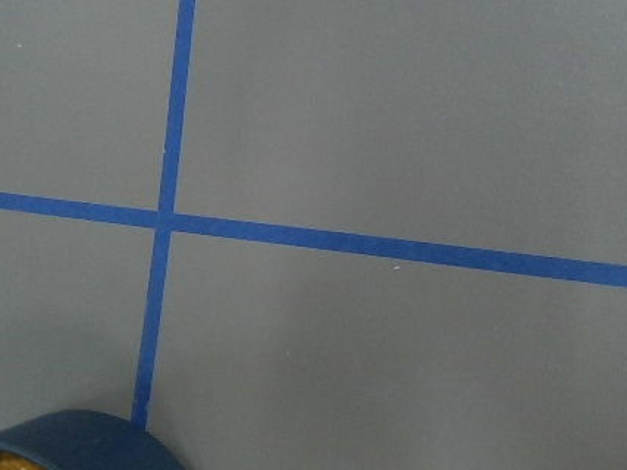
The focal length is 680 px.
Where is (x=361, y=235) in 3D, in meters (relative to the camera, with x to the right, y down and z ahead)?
(0.025, 0.000, 0.353)

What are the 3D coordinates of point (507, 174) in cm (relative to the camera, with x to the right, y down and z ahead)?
(9.5, -3.0, 33.3)

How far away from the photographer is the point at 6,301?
41.1cm

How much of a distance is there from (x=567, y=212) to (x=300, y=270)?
0.137m

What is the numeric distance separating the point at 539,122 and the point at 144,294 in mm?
231

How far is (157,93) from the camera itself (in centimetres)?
38.4

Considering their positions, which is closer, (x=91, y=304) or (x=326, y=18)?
(x=326, y=18)

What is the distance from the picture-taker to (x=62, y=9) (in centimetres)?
40.1

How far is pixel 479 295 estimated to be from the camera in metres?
0.337

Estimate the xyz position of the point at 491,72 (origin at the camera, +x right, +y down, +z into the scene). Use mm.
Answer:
(89, -81, 335)

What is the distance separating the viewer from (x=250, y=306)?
1.211 feet

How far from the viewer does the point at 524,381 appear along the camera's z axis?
33.2 centimetres

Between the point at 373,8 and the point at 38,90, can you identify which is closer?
the point at 373,8

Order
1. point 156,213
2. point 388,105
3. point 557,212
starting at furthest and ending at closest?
1. point 156,213
2. point 388,105
3. point 557,212

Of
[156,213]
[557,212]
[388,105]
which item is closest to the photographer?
[557,212]

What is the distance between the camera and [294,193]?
362 millimetres

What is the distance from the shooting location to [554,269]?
1.077ft

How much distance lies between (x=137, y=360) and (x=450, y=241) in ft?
0.612

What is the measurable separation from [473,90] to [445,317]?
11.5cm

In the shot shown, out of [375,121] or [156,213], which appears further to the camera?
[156,213]

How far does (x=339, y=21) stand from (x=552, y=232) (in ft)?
0.505

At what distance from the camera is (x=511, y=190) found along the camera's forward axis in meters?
0.333

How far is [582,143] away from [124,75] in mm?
253
